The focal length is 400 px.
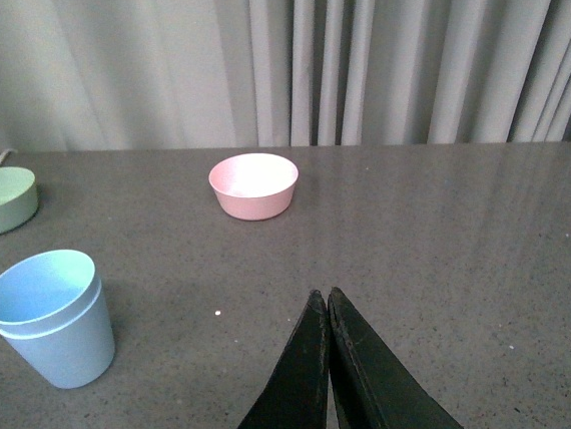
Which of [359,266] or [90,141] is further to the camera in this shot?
[90,141]

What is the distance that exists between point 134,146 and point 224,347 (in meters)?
0.497

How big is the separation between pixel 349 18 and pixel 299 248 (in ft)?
1.210

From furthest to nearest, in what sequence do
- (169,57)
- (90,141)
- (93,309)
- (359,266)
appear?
(90,141)
(169,57)
(359,266)
(93,309)

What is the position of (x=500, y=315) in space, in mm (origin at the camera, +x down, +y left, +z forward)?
(99, -211, 386)

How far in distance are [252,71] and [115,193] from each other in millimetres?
289

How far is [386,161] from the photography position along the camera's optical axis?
664mm

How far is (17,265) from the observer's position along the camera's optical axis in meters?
0.320

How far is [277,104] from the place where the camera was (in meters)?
0.670

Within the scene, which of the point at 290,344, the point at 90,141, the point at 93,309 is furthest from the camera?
the point at 90,141

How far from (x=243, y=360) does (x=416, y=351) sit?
154mm

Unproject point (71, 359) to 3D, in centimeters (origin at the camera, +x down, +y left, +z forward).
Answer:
(11.2, 16.6, 31.1)

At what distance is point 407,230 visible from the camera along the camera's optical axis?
1.655 ft

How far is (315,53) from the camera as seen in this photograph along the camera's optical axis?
0.630 metres

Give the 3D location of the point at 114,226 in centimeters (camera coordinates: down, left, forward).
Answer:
(1.5, 22.6, 53.0)

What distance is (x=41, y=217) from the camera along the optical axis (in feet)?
1.808

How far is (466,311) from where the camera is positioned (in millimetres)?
392

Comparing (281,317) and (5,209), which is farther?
(5,209)

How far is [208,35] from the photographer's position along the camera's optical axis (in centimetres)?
60.9

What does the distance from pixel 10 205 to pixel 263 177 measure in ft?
1.092

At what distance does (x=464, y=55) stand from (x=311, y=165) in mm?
298

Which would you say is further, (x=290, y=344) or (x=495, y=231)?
(x=495, y=231)

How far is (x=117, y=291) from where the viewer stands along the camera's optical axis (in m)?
0.429
